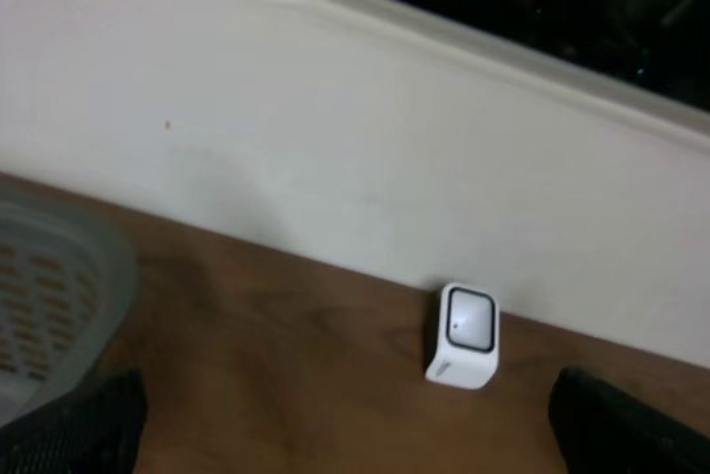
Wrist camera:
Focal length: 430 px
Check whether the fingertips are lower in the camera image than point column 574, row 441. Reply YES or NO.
NO.
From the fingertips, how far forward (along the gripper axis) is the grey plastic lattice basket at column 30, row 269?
Roughly 7.9 inches.
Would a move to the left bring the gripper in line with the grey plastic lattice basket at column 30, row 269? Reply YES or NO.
YES.
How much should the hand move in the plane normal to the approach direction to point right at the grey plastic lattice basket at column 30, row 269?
9.2 inches to the left, 3.4 inches down.
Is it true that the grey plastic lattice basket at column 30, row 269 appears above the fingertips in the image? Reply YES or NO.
YES.
